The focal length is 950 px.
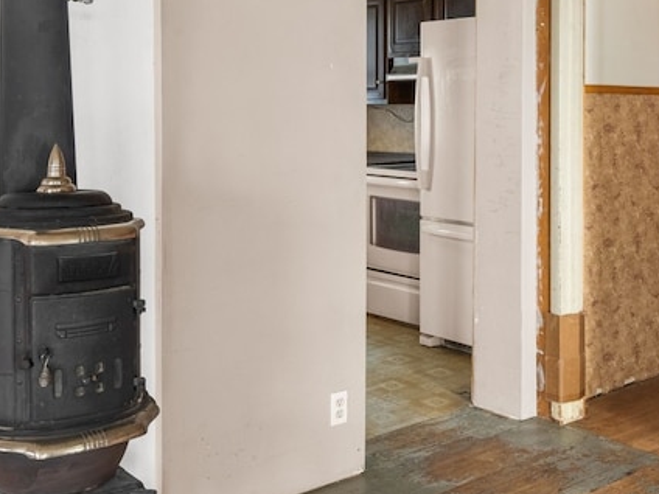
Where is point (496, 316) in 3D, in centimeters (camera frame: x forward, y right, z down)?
(402, 71, 30)

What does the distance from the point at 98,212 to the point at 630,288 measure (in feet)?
9.71

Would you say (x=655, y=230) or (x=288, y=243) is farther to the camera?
(x=655, y=230)

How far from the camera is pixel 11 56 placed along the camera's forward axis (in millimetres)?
2232

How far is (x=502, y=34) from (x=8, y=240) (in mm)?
2450

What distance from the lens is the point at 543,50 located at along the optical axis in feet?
12.6

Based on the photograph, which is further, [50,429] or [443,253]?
[443,253]

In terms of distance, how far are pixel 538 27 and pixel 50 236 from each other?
246cm

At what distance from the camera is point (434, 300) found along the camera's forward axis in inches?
205

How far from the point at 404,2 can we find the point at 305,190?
338 cm

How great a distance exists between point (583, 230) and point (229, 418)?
180 cm

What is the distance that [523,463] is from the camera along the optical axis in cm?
348

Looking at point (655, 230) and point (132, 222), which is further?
point (655, 230)

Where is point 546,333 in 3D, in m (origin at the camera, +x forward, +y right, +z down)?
(3.92, 0.91, 0.36)

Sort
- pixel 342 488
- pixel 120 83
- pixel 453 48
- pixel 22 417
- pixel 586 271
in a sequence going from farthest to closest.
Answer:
1. pixel 453 48
2. pixel 586 271
3. pixel 342 488
4. pixel 120 83
5. pixel 22 417

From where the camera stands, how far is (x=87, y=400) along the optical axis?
2.13 metres

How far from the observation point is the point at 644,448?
361 cm

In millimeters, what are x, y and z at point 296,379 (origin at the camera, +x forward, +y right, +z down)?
(3185, -111, 445)

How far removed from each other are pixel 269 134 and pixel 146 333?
0.74 m

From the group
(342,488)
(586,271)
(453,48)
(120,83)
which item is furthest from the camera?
(453,48)

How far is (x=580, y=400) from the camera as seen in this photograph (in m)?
3.96

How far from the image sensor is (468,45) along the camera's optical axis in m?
4.87

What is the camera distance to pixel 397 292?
5710 mm
